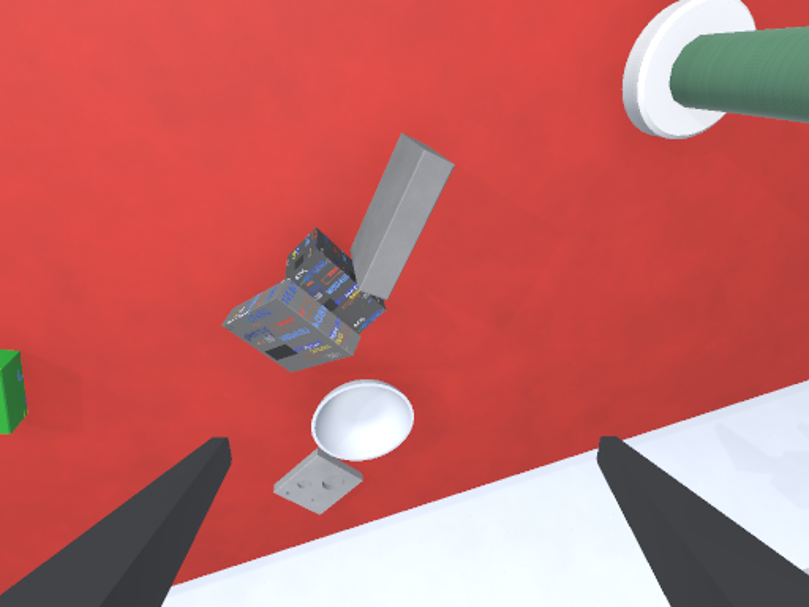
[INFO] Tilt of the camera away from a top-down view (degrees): 31°
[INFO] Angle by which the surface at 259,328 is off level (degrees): 35°
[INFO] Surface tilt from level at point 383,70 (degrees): 0°
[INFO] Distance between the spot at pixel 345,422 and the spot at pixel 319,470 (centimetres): 6 centimeters
